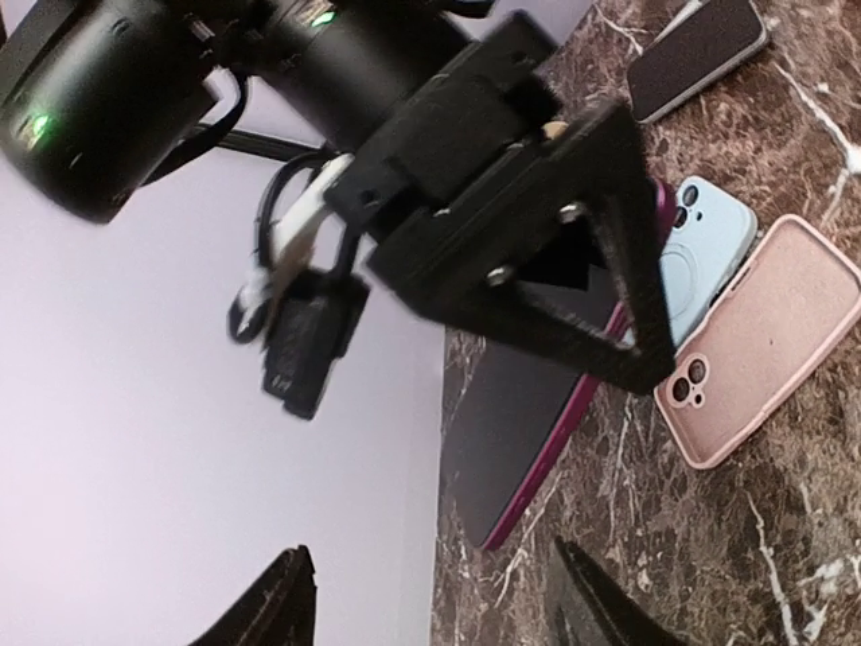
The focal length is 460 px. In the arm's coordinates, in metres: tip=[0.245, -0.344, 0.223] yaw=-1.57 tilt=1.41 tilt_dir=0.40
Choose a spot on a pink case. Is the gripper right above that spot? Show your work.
Pink case: pixel (552, 451)
Going straight down, the gripper lands at: (820, 535)
Offset right in the picture ≈ -0.008 m
Offset up in the picture ≈ 0.041 m
Picture right, in the arm's axes = (cos(yaw), sin(yaw)) = (cos(-1.57), sin(-1.57)) = (0.001, -1.000)
Picture up, in the arm's axes = (-sin(yaw), cos(yaw)) = (1.000, 0.001)
Move = offset right × picture right + offset up × picture up = -0.008 × (0.001, -1.000) + 0.041 × (1.000, 0.001) = (0.041, 0.008) m
Target = tip + move = (0.245, -0.344) + (0.041, 0.008) = (0.286, -0.336) m
Distance to move = √(0.041² + 0.008²) = 0.042 m
Lined up (within 0.02 m)? 0.042 ≥ 0.02, so no
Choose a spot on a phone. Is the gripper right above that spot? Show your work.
Phone: pixel (790, 303)
Going straight down, the gripper lands at: (820, 535)
Offset right in the picture ≈ 0.041 m, ignoring height (the point only appears left of the landing spot because of the viewpoint)
Offset up in the picture ≈ 0.119 m
Picture right, in the arm's axes = (cos(yaw), sin(yaw)) = (cos(-1.57), sin(-1.57)) = (0.001, -1.000)
Picture up, in the arm's axes = (-sin(yaw), cos(yaw)) = (1.000, 0.001)
Move = offset right × picture right + offset up × picture up = 0.041 × (0.001, -1.000) + 0.119 × (1.000, 0.001) = (0.119, -0.041) m
Target = tip + move = (0.245, -0.344) + (0.119, -0.041) = (0.364, -0.385) m
Distance to move = √(0.119² + (-0.041)²) = 0.126 m
Lined up (within 0.02 m)? 0.126 ≥ 0.02, so no
